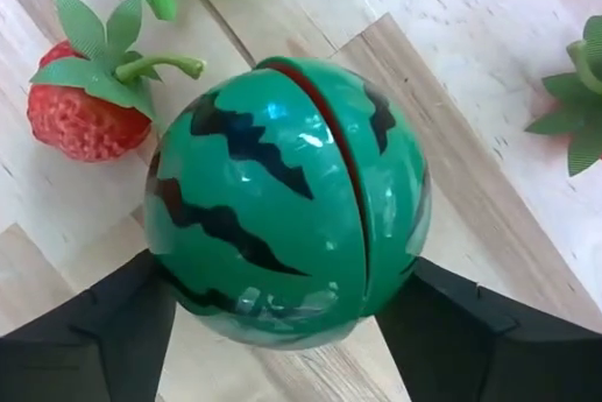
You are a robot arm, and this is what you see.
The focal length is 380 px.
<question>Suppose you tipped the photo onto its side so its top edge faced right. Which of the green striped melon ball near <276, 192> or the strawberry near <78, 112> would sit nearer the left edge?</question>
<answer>the green striped melon ball</answer>
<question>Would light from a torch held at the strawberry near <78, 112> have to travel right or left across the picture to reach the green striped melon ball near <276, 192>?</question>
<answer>right</answer>
